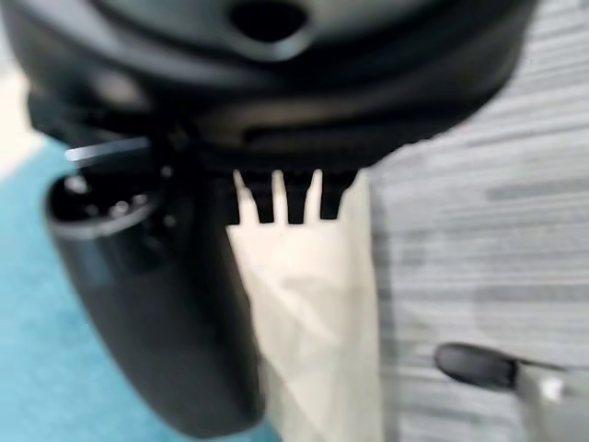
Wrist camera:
Could you figure out which of point (231,205) and point (335,248) is farther away?
point (335,248)
Could you figure out which of point (456,259) and point (60,296) is farther away?
point (456,259)
Could you figure out which of point (215,203) and point (254,308) is farther away?
point (254,308)
Compute the depth of point (114,241) in camera coordinates. Measure in cm.
5.9
What's the as-the-crow-flies distance from point (60,296) to point (335,248) in cm?
23.7
How far is point (114,241) from point (456,259) in cm?
65.8
